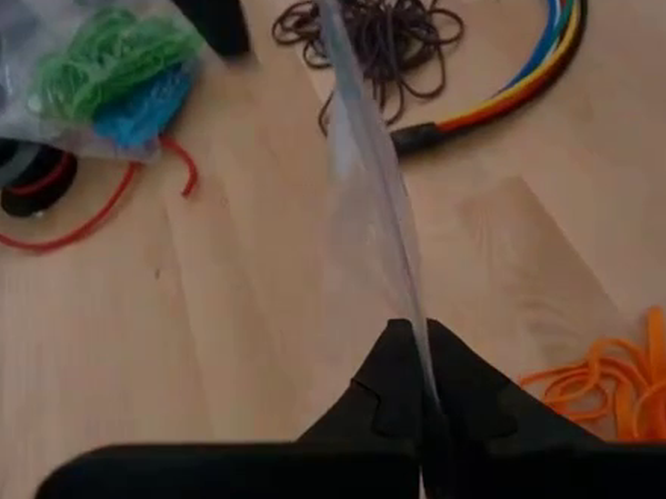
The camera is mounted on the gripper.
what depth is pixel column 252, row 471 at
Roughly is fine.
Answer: 36 mm
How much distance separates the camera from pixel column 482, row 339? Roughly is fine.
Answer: 241 mm
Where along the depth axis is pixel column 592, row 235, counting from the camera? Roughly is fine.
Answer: 247 mm
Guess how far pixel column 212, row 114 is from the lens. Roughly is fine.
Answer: 384 mm
